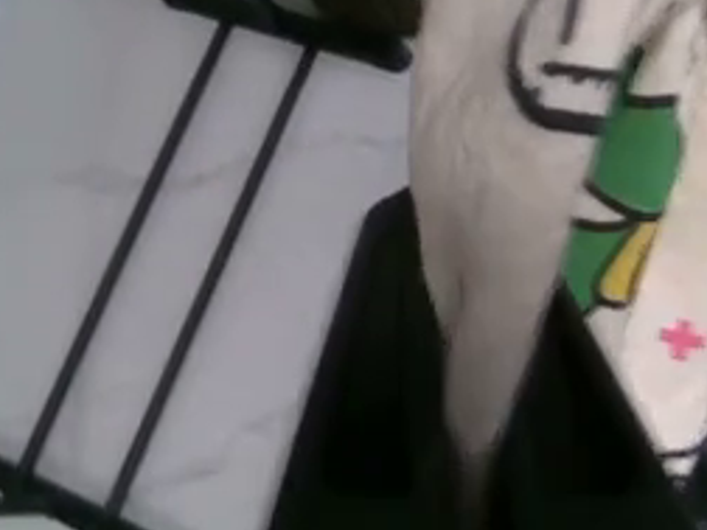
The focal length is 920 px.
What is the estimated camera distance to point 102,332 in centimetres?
124.3

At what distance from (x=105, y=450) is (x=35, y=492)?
0.330 ft

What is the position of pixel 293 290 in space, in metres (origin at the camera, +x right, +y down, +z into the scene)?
(-0.077, 0.033, 1.191)

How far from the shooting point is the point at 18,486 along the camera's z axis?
1181 mm

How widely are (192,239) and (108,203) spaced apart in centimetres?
15.1

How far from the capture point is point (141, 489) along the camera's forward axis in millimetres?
1169

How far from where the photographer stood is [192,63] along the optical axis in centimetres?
132.9

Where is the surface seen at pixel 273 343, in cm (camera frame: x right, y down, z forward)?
(-10.1, 10.1, 117.8)

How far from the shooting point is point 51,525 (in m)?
1.185

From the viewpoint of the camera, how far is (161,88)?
1330 mm

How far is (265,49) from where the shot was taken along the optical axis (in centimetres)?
129.7

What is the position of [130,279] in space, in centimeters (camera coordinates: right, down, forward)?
(-30.6, 1.9, 125.5)

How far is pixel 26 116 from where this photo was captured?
4.518 ft

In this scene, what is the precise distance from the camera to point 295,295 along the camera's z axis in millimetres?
1188
